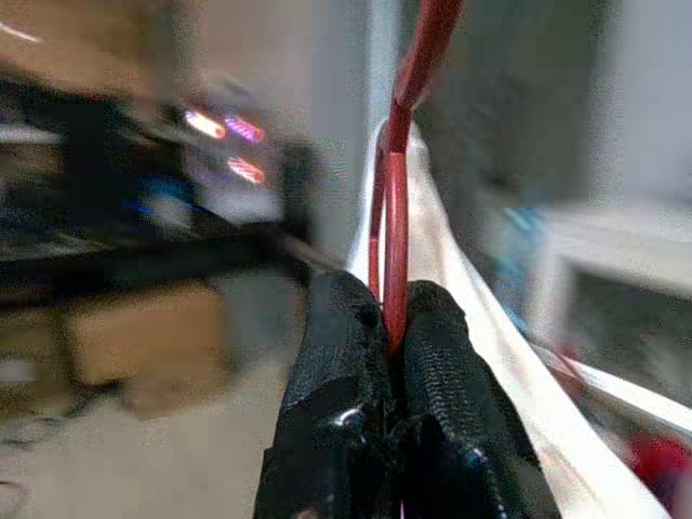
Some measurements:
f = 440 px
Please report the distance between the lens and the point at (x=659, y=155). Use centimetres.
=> 85.3 cm
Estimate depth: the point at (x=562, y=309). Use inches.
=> 34.2 in
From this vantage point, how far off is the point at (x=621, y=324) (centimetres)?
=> 82.5 cm
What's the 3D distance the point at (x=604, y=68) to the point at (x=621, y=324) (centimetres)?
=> 52.5 cm
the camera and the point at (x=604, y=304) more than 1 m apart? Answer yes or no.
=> no
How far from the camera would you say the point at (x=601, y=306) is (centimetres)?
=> 83.3 cm
